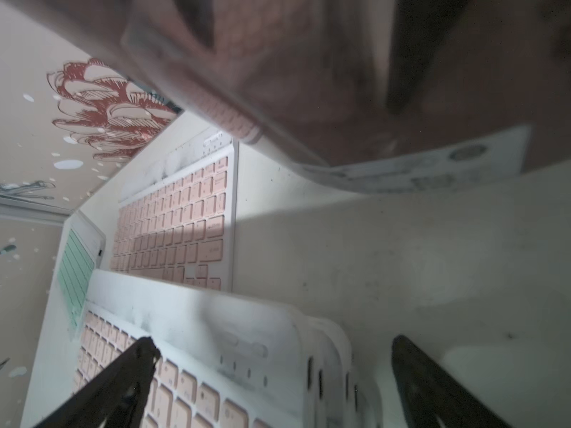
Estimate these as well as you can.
The camera depth at the single pink keypad at pixel (183, 229) is 8 inches.
Of the spot at pixel (171, 374) and the spot at pixel (245, 383), nearest the camera position is the spot at pixel (245, 383).
The spot at pixel (121, 306) lies at roughly 6 inches from the camera.
From the camera's viewpoint, the closer of the spot at pixel (418, 286) and the spot at pixel (21, 168) is the spot at pixel (418, 286).
The distance between the camera and the spot at pixel (281, 235) comes out to 6 inches.
